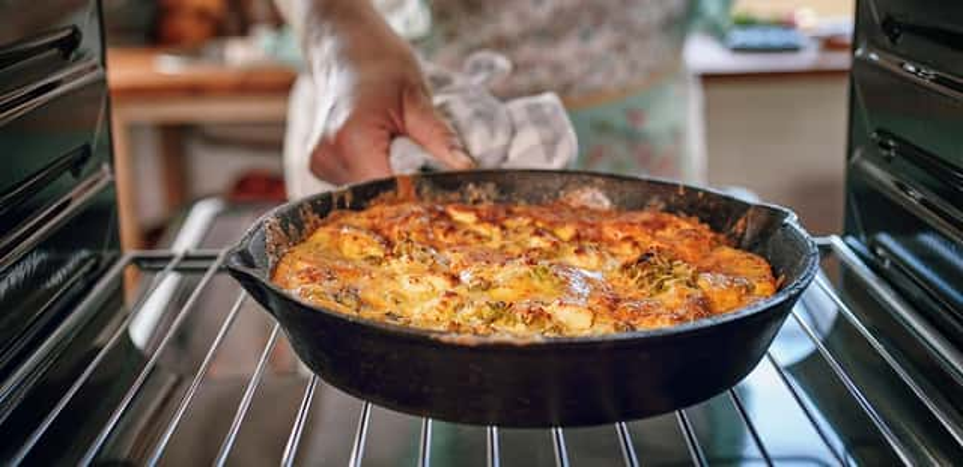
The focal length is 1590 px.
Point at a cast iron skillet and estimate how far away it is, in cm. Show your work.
Location: (530, 360)
Opposite edges: (268, 311), (792, 306)
Apparent span = sqrt((792 - 268)**2 + (311 - 306)**2) = 524 px
True span ~ 24.1 cm
Depth = focal length * true span / apparent span = 1590 * 24.1 / 524 = 73.1 cm
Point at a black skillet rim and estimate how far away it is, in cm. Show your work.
Location: (540, 341)
Opposite edges: (229, 268), (811, 277)
Apparent span = sqrt((811 - 229)**2 + (277 - 268)**2) = 582 px
True span ~ 27.4 cm
Depth = focal length * true span / apparent span = 1590 * 27.4 / 582 = 74.9 cm
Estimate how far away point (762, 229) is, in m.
0.885
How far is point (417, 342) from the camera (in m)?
0.709
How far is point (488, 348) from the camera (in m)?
0.701
